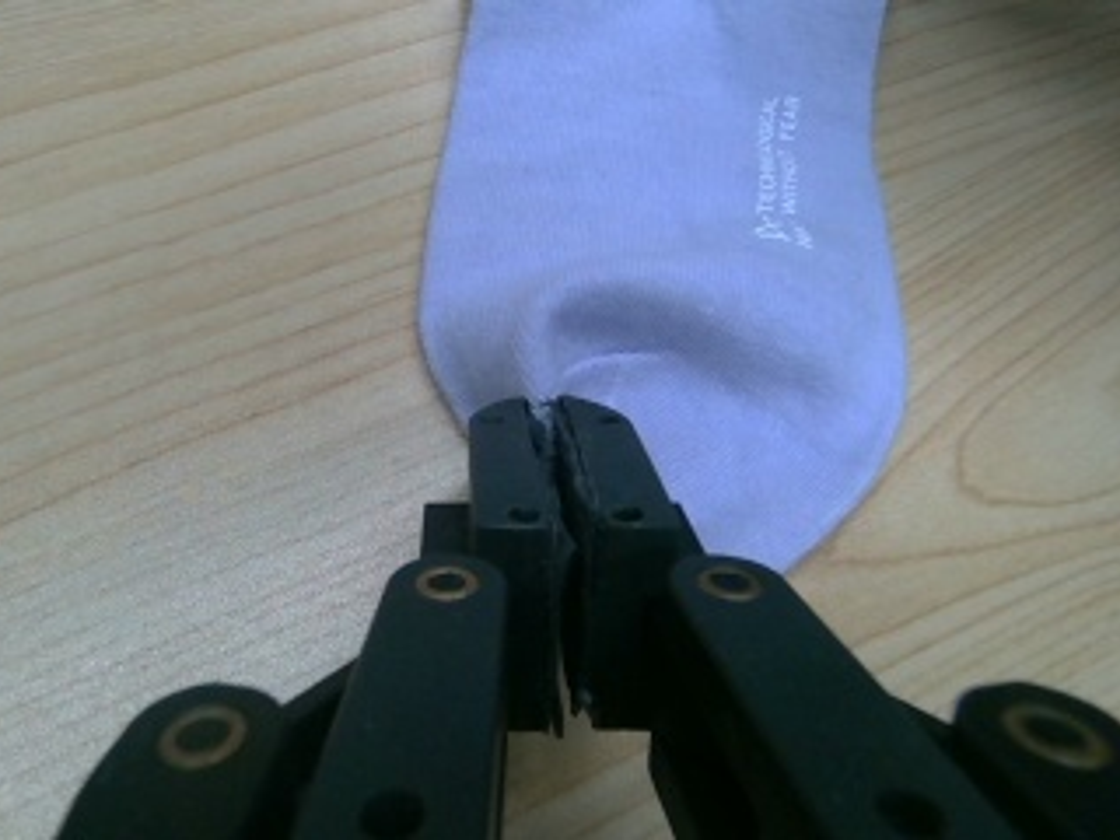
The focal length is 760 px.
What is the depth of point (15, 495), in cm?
10.9
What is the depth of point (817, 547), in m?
0.12
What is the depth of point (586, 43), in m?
0.15
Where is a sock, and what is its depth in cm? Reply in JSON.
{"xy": [659, 264], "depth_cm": 11.1}
